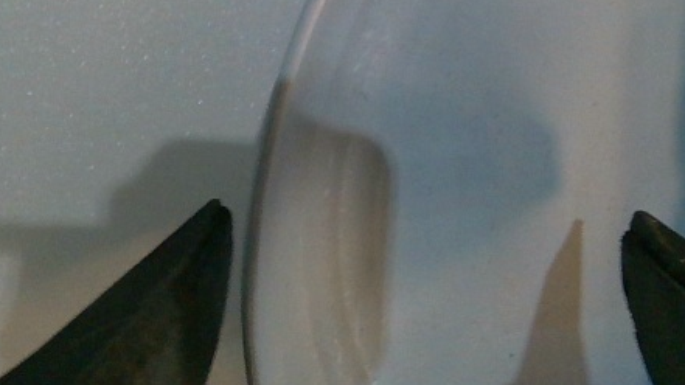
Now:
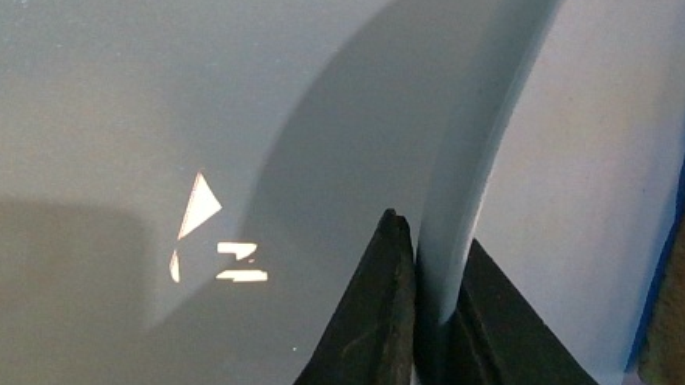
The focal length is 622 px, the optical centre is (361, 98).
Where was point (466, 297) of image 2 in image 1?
on the gripper
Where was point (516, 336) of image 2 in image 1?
on the gripper
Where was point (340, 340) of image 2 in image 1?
on the gripper
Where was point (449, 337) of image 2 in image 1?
on the gripper
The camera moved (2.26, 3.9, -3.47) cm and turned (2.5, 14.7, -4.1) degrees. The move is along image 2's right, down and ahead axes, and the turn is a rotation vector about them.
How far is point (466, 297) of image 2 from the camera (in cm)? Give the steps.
Match in image 1: it moves with the camera, so can't triangulate
Depth ≈ 7.9 cm
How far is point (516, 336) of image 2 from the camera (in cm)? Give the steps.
Match in image 1: it moves with the camera, so can't triangulate
Depth ≈ 7.3 cm
